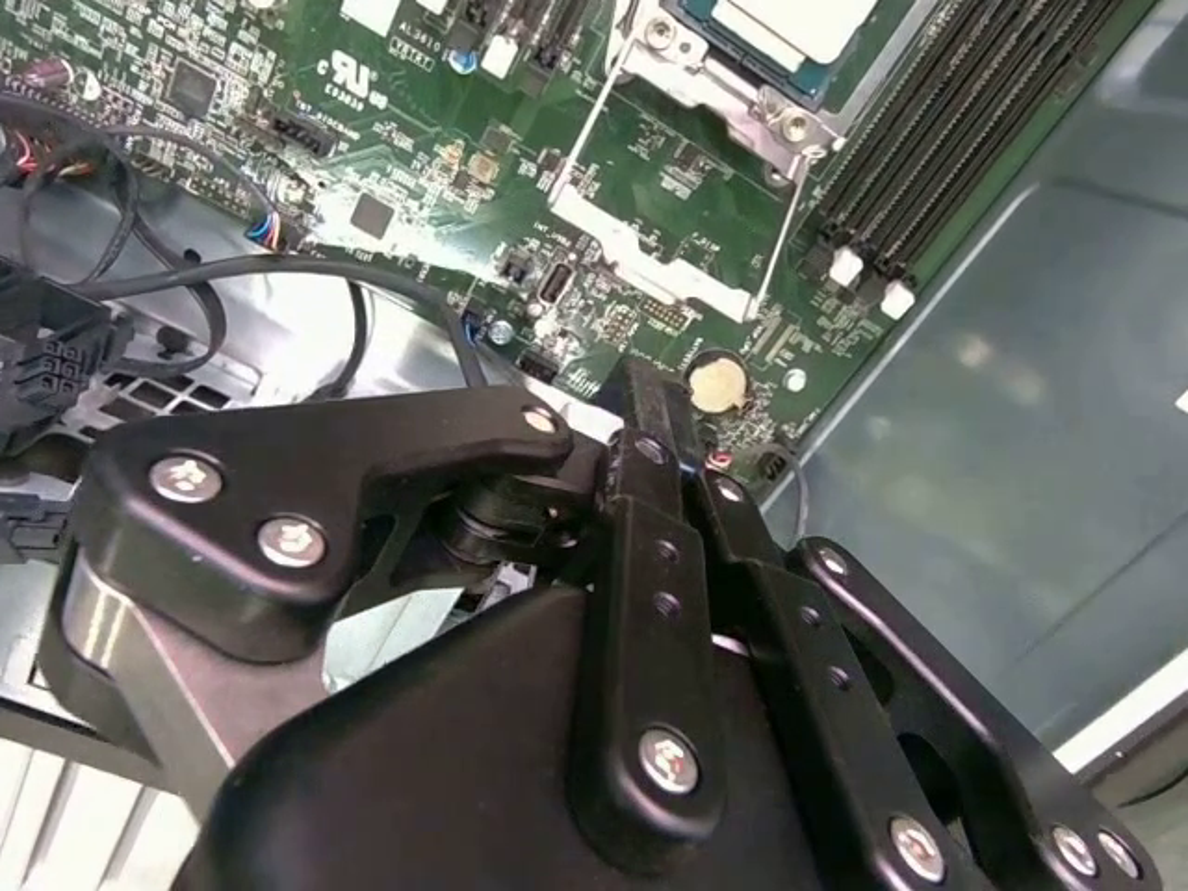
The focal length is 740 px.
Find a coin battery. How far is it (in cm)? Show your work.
Pixel: (715, 385)
Edges: (717, 349), (717, 414)
Apparent size = 414 - 349 = 65 px
True size ≈ 2.3 cm
Distance = focal length · true size / apparent size = 740 · 2.3 / 65 = 26.2 cm
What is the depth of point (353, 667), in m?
0.20
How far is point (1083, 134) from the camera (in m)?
0.21
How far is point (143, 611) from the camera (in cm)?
6.7
